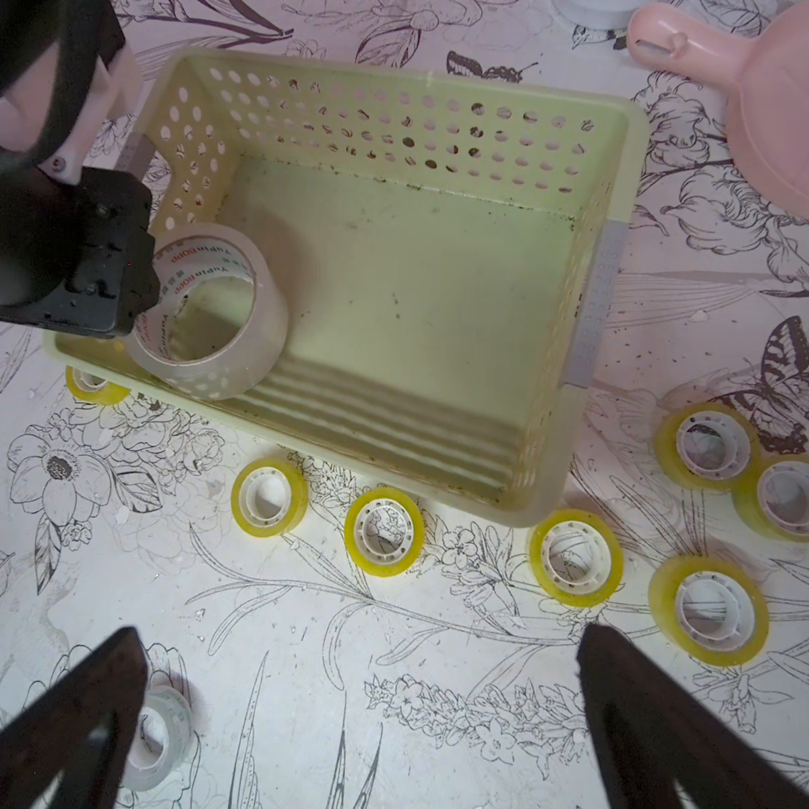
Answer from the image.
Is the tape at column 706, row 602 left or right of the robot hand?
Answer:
right
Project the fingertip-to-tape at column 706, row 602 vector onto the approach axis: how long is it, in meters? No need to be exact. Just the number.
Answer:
0.11
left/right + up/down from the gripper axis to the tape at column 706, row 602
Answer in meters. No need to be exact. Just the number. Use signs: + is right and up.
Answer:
(0.19, -0.12)
